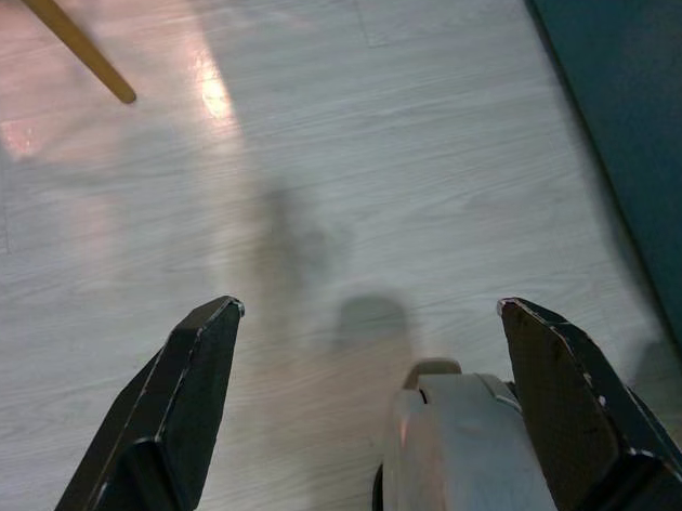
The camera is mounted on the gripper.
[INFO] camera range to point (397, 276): 0.54 meters
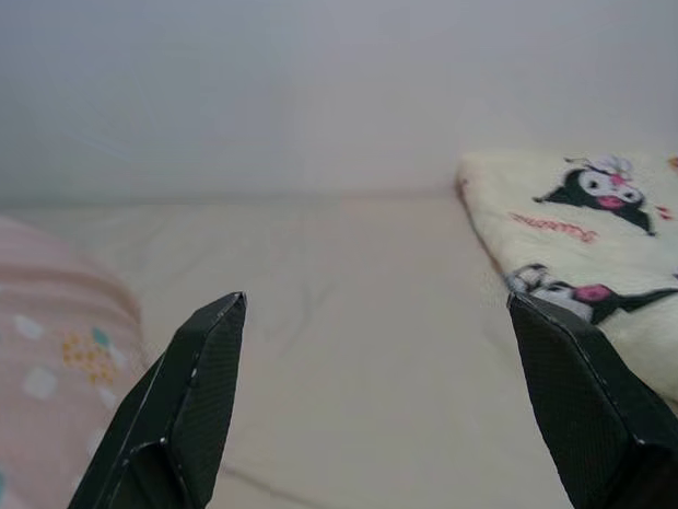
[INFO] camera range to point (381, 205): 0.99 meters
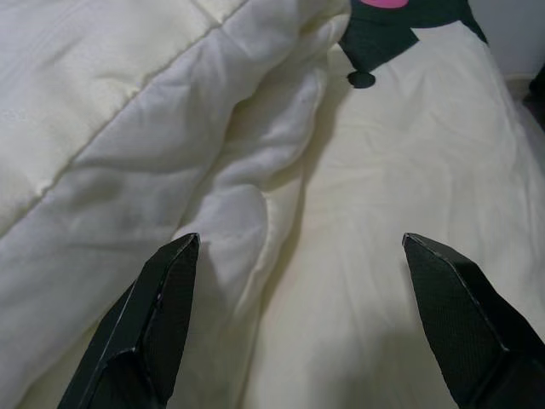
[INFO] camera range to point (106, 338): 0.07 meters
